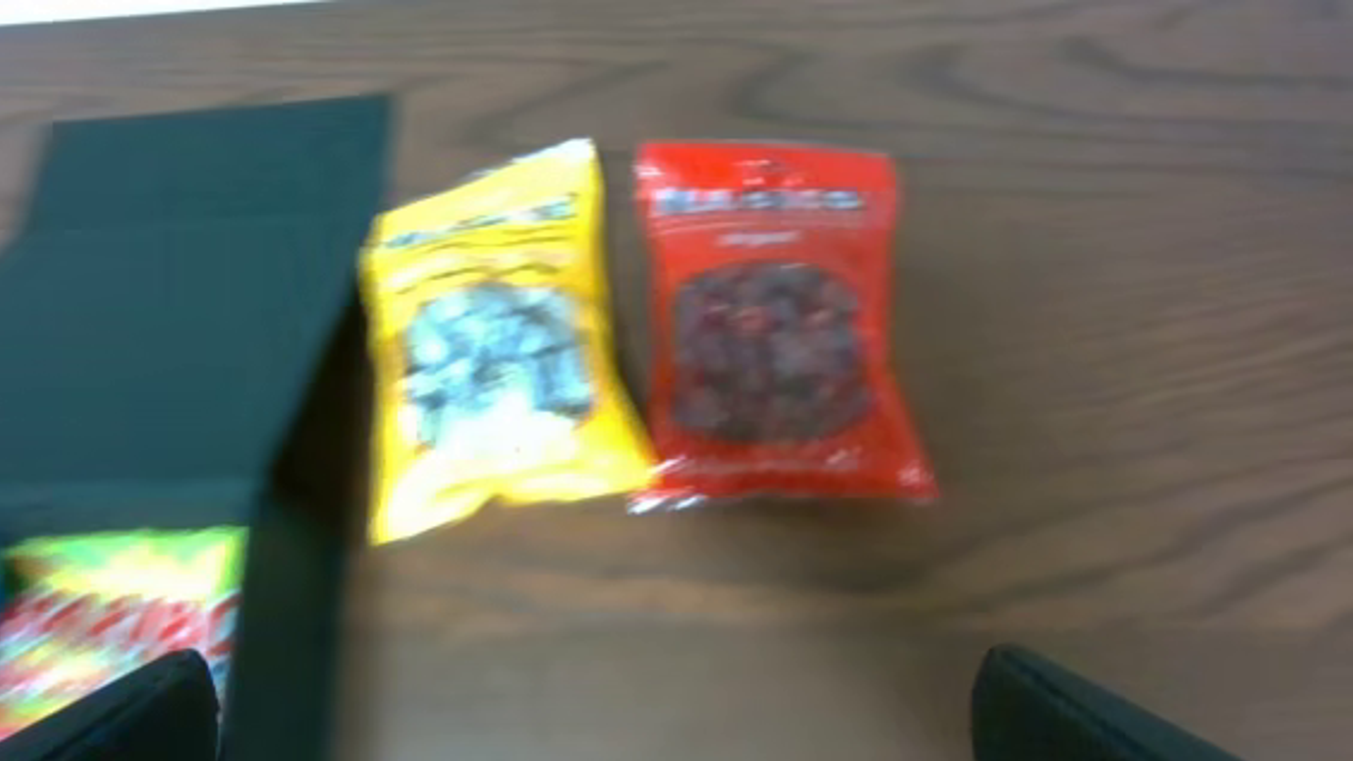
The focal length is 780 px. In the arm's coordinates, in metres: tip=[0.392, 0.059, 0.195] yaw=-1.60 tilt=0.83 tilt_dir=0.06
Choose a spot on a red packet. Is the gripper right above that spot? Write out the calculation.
Red packet: pixel (777, 415)
Going straight down, the gripper lands at: (636, 741)
Gap right in the picture ≈ 0.057 m
Gap up in the picture ≈ 0.116 m
Picture right, in the arm's axes = (cos(yaw), sin(yaw)) = (cos(-1.60), sin(-1.60)) = (-0.029, -1.000)
Picture up, in the arm's axes = (-sin(yaw), cos(yaw)) = (1.000, -0.029)
Move = gap right × picture right + gap up × picture up = 0.057 × (-0.029, -1.000) + 0.116 × (1.000, -0.029) = (0.114, -0.060) m
Target = tip + move = (0.392, 0.059) + (0.114, -0.060) = (0.506, -0.001) m
Distance to move = √(0.114² + (-0.060)²) = 0.129 m
Lined up (within 0.02 m)? 0.129 ≥ 0.02, so no
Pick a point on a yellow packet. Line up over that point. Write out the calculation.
Yellow packet: pixel (506, 419)
Going straight down, the gripper lands at: (636, 741)
Gap right in the picture ≈ -0.048 m
Gap up in the picture ≈ 0.117 m
Picture right, in the arm's axes = (cos(yaw), sin(yaw)) = (cos(-1.60), sin(-1.60)) = (-0.029, -1.000)
Picture up, in the arm's axes = (-sin(yaw), cos(yaw)) = (1.000, -0.029)
Move = gap right × picture right + gap up × picture up = -0.048 × (-0.029, -1.000) + 0.117 × (1.000, -0.029) = (0.118, 0.045) m
Target = tip + move = (0.392, 0.059) + (0.118, 0.045) = (0.510, 0.104) m
Distance to move = √(0.118² + 0.045²) = 0.126 m
Lined up before moving (within 0.02 m)? 0.126 ≥ 0.02, so no
